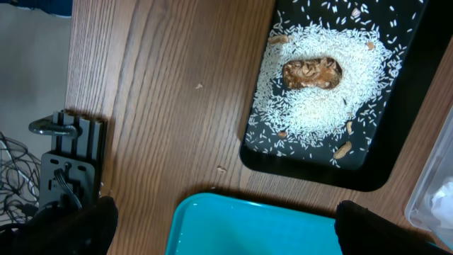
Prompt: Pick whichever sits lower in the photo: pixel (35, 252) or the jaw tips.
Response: Pixel (35, 252)

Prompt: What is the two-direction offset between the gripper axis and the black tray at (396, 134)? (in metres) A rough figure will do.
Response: 0.21m to the right, 0.06m down

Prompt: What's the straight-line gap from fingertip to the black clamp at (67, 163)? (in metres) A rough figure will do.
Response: About 0.28m

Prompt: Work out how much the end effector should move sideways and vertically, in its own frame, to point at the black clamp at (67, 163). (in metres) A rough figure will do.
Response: 0.21m to the left, 0.10m down

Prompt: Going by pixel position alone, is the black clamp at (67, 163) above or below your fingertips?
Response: Above

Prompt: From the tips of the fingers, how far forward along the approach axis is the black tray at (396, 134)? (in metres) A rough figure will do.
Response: About 0.18m

